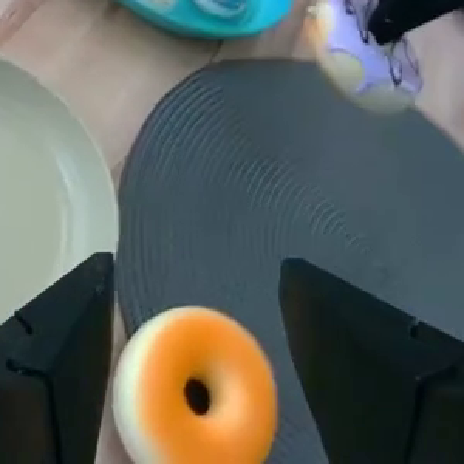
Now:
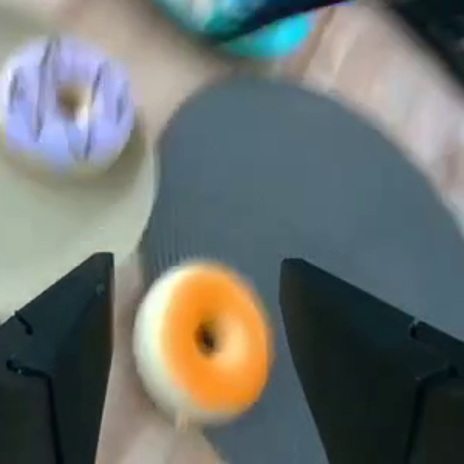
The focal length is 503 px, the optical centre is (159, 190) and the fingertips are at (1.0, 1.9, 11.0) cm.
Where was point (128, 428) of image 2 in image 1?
out of view
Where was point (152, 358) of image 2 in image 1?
[133, 426]
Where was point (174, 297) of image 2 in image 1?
[155, 349]
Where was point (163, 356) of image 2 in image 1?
[145, 420]
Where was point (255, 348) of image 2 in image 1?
[261, 400]
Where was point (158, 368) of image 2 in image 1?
[140, 434]
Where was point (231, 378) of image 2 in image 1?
[231, 437]
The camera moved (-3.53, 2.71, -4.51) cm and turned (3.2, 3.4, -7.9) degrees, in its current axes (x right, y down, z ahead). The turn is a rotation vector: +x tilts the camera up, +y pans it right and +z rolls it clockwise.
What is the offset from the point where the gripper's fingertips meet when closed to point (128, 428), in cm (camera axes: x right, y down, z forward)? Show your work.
Match in image 1: out of view, so can't triangulate
Estimated depth ≈ 26.2 cm
Right of the camera = (x − centre x) × depth ÷ focal length = (128 − 159) × 26.2 ÷ 503 = -1.6 cm
Down from the camera = (y − centre y) × depth ÷ focal length = (428 − 190) × 26.2 ÷ 503 = 12.4 cm
From the fingertips = (right, down, depth) − fingertips = (-1.6, 12.4, 26.2) − (1.0, 1.9, 11.0) = (-2.6, 10.5, 15.2) cm
Between the fingers? no
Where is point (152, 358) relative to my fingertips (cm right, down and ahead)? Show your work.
Match in image 1: (133, 426)
Lens distortion: small
Corrected for the turn = (133, 426) rotated by (-3.2, -3.4, 7.9) degrees = (66, 455)
Shift in y = 455 − 358 = 97 px
Pixels from centre = 455 − 190 = 265 px
Depth = (focal length × move down − pixels from centre × move ahead) ÷ shift = (503 × 2.71 − 265 × (-4.51)) ÷ 97 = (1363.13 − (-1195.15)) ÷ 97 = 2558.28 ÷ 97 = 26.4 cm
Right of the camera = (x − centre x) × depth ÷ focal length = (152 − 159) × 26.4 ÷ 503 = -0.4 cm
Down from the camera = (y − centre y) × depth ÷ focal length = (358 − 190) × 26.4 ÷ 503 = 8.8 cm
From the fingertips = (right, down, depth) − fingertips = (-0.4, 8.8, 26.4) − (1.0, 1.9, 11.0) = (-1.4, 6.9, 15.4) cm
Between the fingers? no
